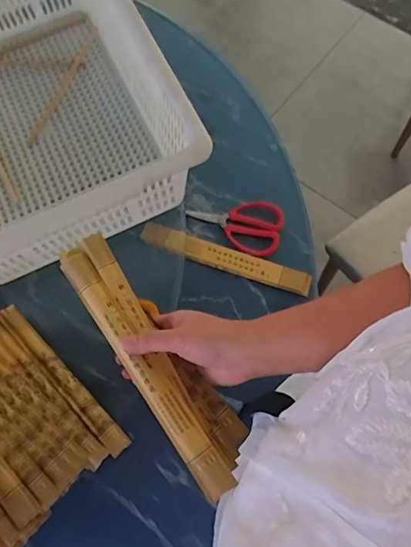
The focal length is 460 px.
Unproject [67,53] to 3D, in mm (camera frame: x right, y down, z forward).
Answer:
(-251, -402, 846)

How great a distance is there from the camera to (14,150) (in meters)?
0.780

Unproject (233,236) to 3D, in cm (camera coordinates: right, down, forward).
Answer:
(4.5, -6.0, 73.6)

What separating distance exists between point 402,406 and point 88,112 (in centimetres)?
72.1

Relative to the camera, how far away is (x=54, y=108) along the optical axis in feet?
2.639

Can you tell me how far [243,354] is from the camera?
1.347 feet

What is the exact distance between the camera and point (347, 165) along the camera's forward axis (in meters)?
1.640

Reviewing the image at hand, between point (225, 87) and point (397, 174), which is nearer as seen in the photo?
point (225, 87)

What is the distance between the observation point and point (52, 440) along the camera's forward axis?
0.588 m

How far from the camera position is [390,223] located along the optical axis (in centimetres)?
109.1

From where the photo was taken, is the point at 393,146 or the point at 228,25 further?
the point at 228,25

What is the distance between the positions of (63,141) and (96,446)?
0.485 meters

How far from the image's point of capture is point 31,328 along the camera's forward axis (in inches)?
26.52

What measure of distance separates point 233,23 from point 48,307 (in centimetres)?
156.7

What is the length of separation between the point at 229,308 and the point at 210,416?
0.926 feet

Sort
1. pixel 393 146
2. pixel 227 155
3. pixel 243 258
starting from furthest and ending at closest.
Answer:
pixel 393 146, pixel 227 155, pixel 243 258

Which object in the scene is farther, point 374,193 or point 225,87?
point 374,193

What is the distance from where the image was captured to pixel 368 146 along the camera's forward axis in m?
1.629

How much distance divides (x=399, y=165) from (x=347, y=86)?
0.353 meters

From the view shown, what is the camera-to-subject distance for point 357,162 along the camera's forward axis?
163.9cm

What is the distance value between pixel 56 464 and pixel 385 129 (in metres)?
1.538

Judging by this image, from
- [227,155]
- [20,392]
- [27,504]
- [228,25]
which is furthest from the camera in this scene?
[228,25]

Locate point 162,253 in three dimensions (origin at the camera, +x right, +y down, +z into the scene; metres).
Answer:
(-0.067, -0.032, 0.733)
